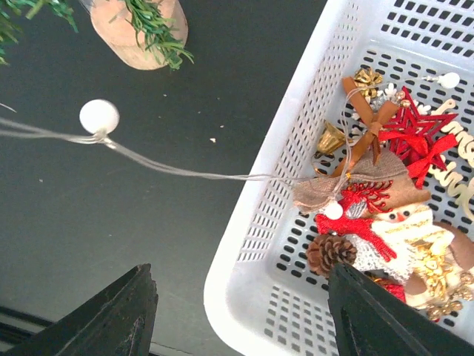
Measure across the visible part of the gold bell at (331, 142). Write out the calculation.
True size ≈ 2.1 cm
Opposite edges: (320, 139), (340, 146)
Size in the image = √((340 − 320)² + (146 − 139)²) = 21 px
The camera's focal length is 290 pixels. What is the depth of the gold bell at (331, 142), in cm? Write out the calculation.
Distance = focal length × true size ÷ size in the image = 290 × 2.1 ÷ 21 = 29.0 cm
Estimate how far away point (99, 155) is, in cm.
33.8
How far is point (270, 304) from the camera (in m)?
0.24
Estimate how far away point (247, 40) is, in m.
0.34
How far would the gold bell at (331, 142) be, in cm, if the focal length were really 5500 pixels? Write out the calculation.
Distance = focal length × true size ÷ size in the image = 5500 × 2.1 ÷ 21 = 550.0 cm
